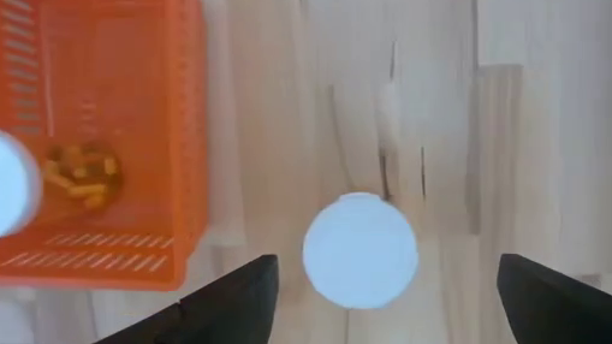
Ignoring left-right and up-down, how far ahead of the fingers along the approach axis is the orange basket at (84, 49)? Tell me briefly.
Around 5.1 inches to go.
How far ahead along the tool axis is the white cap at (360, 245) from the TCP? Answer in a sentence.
The white cap at (360, 245) is 1.6 inches ahead.
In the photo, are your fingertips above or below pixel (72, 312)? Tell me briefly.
The fingertips appear above pixel (72, 312) in the photo.
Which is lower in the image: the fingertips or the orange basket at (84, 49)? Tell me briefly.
The fingertips are lower in the image.
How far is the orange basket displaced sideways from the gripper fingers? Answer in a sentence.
It's 6.1 inches left.
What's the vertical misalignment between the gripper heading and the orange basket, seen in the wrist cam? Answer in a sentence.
Move 2.3 inches up.
